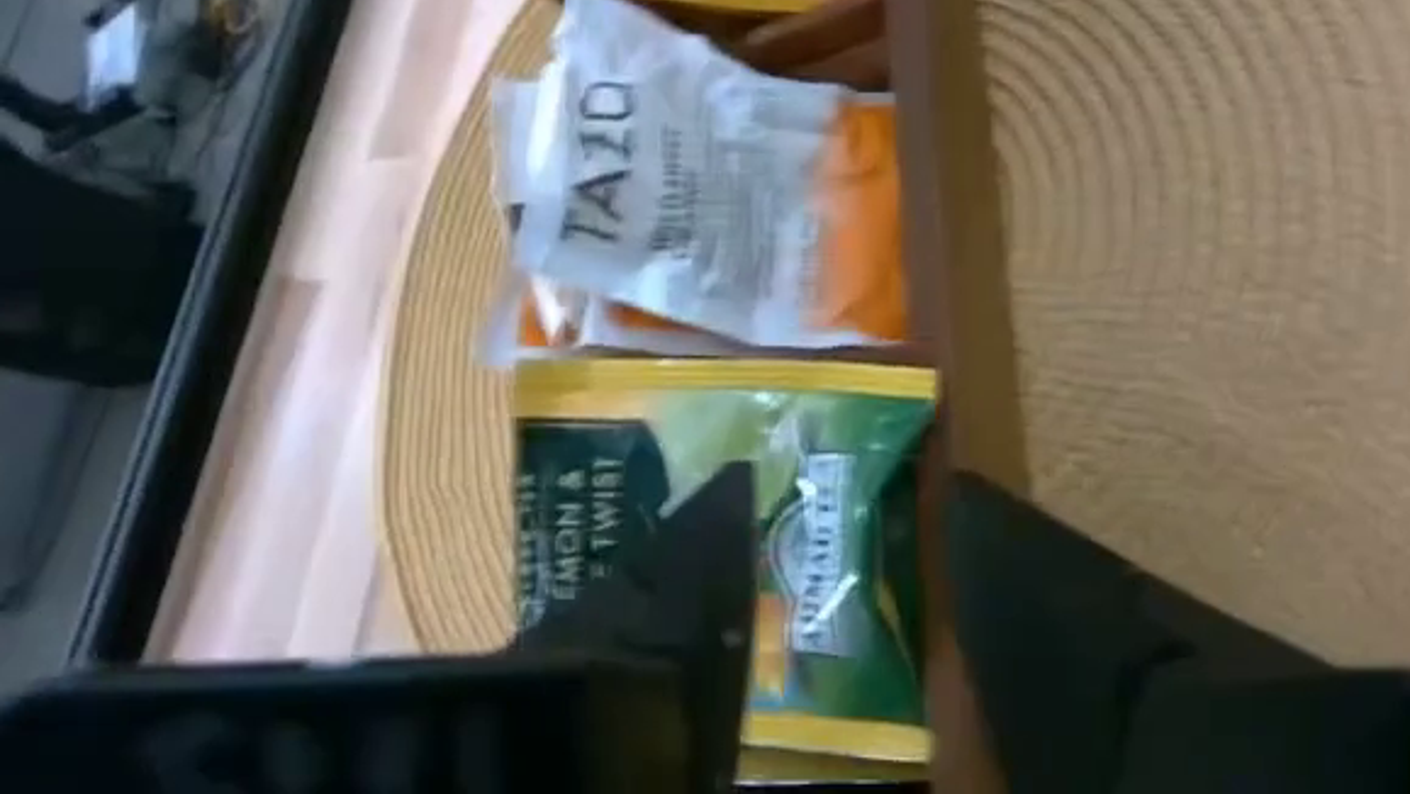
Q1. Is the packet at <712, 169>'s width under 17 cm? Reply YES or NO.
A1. YES

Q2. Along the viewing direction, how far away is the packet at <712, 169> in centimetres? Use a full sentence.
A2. The packet at <712, 169> appears at a camera distance of 15.6 cm.

